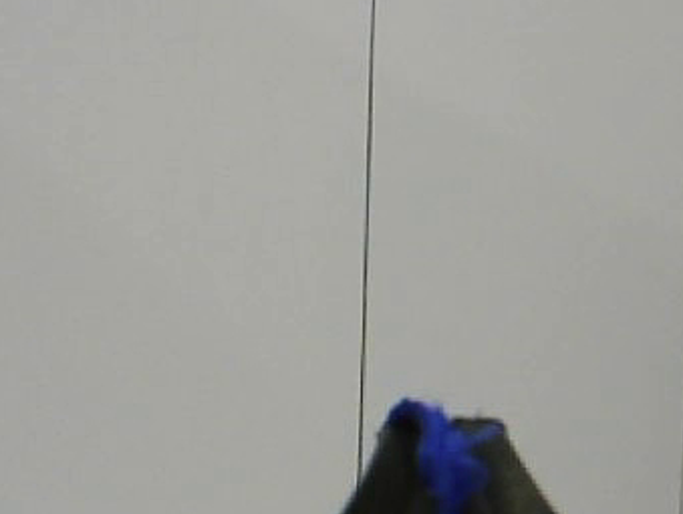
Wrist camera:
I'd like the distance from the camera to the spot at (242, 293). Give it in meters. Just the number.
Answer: 0.957
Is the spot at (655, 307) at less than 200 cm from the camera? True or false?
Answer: True.
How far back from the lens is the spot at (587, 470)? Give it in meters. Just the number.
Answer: 1.147
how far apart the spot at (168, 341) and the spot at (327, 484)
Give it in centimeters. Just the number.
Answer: 22.7
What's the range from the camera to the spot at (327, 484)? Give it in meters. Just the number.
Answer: 1.019
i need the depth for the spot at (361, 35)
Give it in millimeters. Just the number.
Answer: 975
